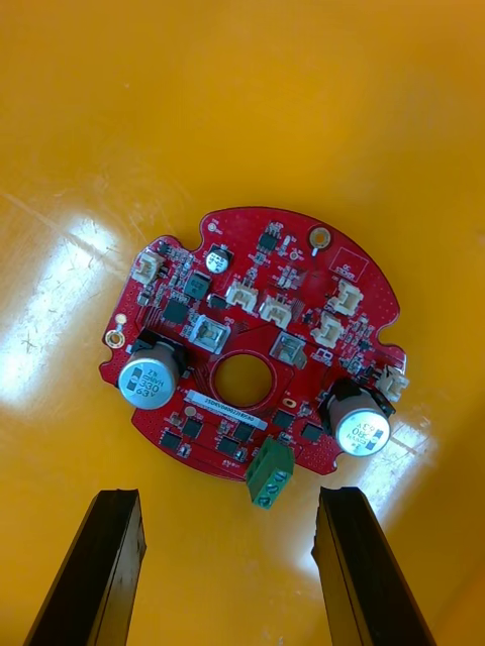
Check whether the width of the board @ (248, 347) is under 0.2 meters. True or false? True
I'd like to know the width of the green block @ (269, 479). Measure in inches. Approximately 0.8 inches
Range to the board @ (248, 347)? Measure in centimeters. Approximately 12.3 centimeters
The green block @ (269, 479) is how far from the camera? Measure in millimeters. Approximately 120 millimeters
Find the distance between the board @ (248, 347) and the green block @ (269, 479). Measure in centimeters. Approximately 4.0 centimeters
